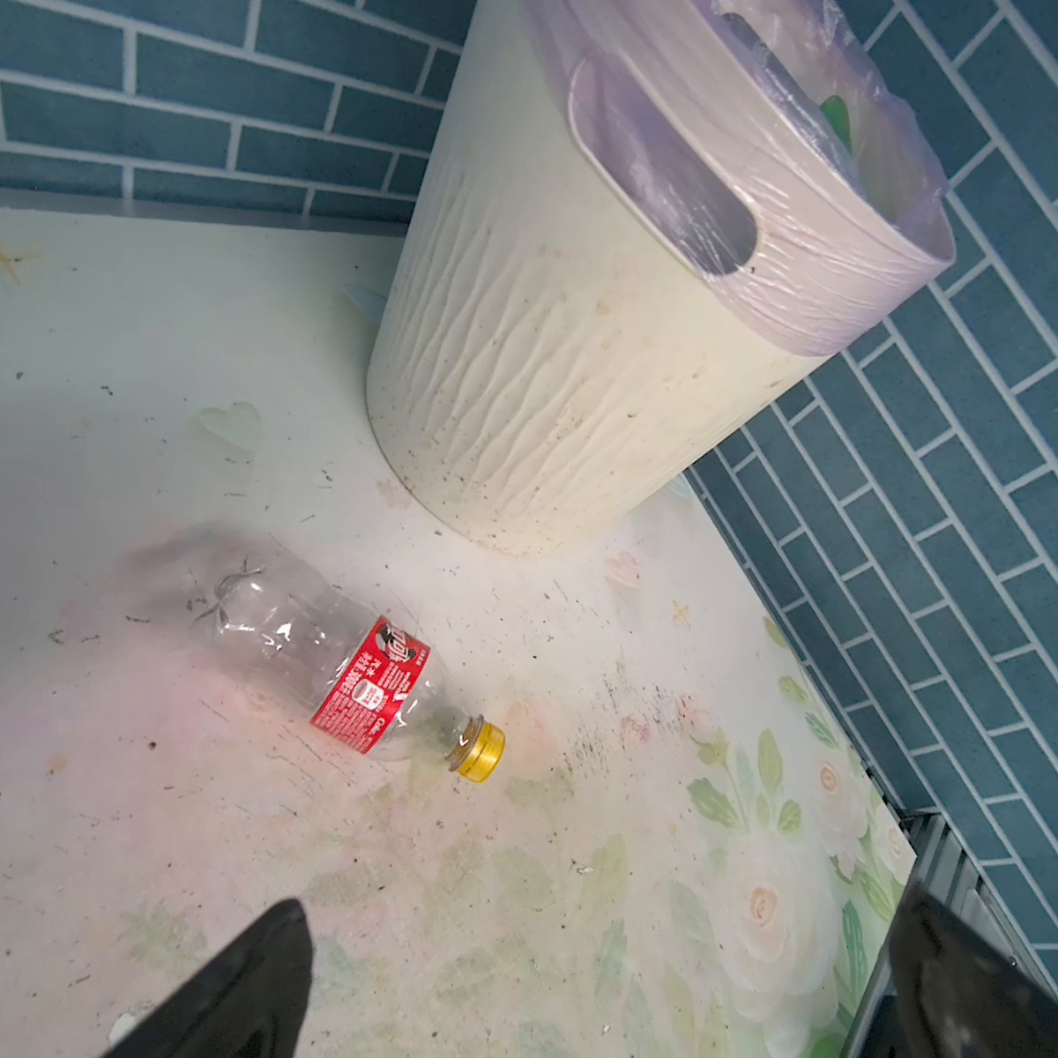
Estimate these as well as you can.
Quick check: width of the red label, in centimetres?
Answer: ~3.2 centimetres.
Say the depth of the red label. Answer in centimetres.
Answer: ~29.0 centimetres.
camera to the bottle distance pls
Answer in centimetres.
Answer: ~33.5 centimetres.
If you stretched a string from the bottle at column 294, row 637 straight to the yellow cap at column 482, row 736, how long would it be, in centimetres?
Answer: ~11.9 centimetres.
Which is farther from the spot the photo was taken from, the bin or the yellow cap?
Answer: The yellow cap.
